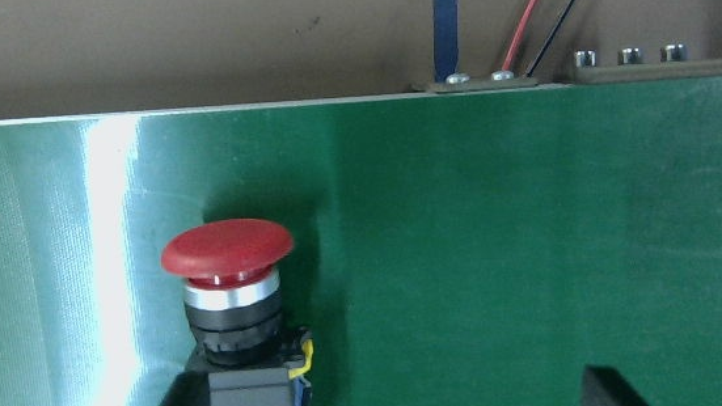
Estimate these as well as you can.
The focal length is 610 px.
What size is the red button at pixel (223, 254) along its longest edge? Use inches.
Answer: 1.6 inches
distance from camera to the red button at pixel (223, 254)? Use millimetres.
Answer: 178 millimetres
